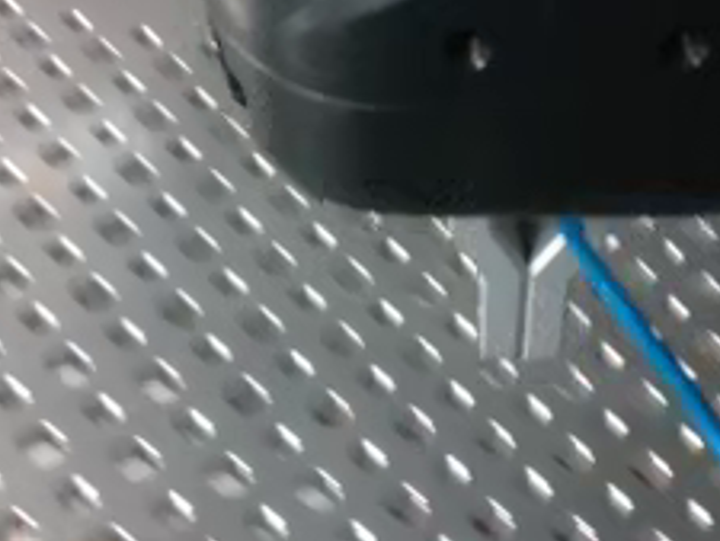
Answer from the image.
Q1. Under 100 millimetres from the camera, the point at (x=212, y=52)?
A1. no

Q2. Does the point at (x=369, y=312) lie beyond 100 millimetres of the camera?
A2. yes

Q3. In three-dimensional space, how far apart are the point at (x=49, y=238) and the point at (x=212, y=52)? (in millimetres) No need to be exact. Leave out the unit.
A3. 81

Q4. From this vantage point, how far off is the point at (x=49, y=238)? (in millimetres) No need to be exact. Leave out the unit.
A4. 251

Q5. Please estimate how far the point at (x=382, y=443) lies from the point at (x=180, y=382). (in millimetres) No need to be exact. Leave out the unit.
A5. 49

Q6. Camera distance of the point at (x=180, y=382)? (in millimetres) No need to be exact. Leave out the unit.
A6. 232

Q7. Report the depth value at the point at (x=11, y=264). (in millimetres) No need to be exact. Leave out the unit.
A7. 245

